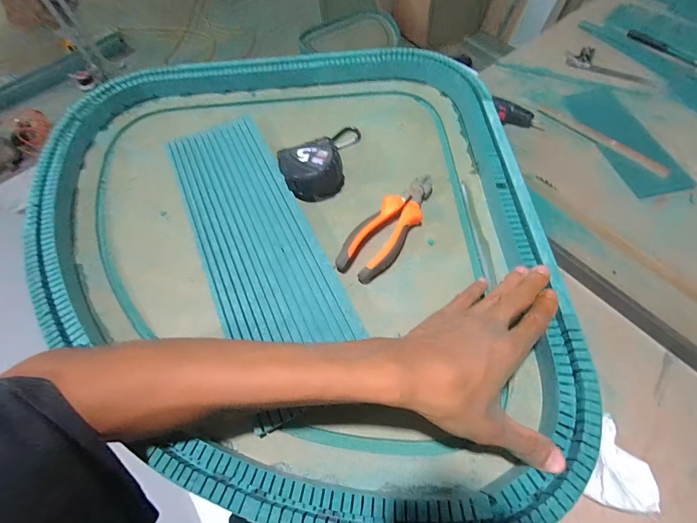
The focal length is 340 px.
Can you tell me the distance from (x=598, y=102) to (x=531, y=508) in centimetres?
121.9

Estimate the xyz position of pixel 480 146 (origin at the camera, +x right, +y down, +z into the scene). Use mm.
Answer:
(167, -145, 425)

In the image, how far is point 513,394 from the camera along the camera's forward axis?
0.30 metres

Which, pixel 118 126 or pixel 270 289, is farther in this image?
pixel 118 126

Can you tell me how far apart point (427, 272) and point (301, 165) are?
0.612ft

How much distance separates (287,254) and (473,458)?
10.16 inches

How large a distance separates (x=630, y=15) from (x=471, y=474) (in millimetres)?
1615

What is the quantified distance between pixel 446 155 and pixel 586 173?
65.1cm

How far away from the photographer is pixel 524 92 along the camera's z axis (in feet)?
3.37

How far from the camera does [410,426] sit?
0.979ft

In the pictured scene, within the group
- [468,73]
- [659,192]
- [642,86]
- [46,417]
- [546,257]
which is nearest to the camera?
[46,417]

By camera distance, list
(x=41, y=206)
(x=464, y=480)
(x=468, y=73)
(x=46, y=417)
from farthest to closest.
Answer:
(x=468, y=73), (x=41, y=206), (x=464, y=480), (x=46, y=417)

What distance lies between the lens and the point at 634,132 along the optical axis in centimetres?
95.2

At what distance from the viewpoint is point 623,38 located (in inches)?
45.24

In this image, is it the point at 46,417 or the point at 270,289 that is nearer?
the point at 46,417

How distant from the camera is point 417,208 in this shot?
1.238ft

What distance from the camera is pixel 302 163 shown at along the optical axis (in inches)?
15.27

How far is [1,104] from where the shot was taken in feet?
6.25

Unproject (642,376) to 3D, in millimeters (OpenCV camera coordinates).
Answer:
(559, 219, 640)

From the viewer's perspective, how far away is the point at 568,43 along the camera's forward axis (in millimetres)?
1103

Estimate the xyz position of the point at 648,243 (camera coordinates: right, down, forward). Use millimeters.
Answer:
(688, -42, 771)

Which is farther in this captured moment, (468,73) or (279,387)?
(468,73)

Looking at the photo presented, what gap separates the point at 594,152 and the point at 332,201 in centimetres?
85.3
